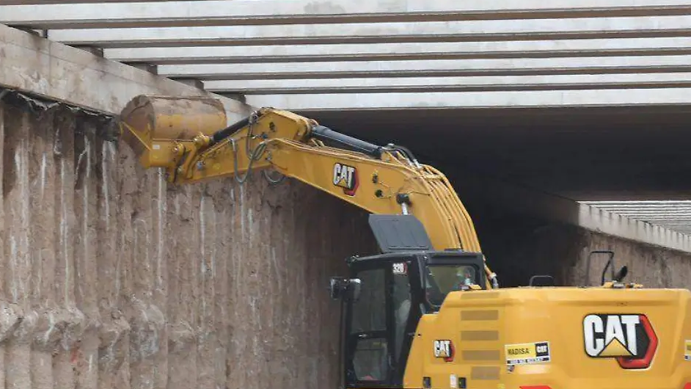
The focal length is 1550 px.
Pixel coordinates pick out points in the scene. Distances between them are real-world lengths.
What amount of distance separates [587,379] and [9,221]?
6378mm

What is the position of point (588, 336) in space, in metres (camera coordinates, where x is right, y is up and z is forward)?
(2.14, -1.25, 13.84)

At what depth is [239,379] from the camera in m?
22.1

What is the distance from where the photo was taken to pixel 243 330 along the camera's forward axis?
2227 centimetres

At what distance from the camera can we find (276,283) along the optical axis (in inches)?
931

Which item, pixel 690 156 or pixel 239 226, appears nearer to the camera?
pixel 239 226

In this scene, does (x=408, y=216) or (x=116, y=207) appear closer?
(x=408, y=216)

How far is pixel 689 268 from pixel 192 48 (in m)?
39.5

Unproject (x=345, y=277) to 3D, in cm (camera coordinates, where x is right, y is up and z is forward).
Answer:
(-1, -144, 2708)

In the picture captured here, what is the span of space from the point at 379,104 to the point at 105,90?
17.5 feet

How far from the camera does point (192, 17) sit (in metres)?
16.7

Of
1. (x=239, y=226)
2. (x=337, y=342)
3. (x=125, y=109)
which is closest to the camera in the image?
(x=125, y=109)

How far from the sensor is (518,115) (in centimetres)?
2380

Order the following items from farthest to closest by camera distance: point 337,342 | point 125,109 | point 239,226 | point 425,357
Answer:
point 337,342 > point 239,226 > point 125,109 > point 425,357

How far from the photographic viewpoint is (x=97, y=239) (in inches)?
717

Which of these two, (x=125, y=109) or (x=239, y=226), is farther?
(x=239, y=226)

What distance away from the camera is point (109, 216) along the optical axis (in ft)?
60.8

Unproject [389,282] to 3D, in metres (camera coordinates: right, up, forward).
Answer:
(0.42, -0.85, 15.07)

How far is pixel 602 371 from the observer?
13.9 metres

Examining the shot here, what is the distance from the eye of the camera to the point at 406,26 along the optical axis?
17.8 metres

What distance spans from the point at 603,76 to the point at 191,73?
5853mm

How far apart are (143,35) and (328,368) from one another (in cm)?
929

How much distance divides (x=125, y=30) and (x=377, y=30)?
118 inches
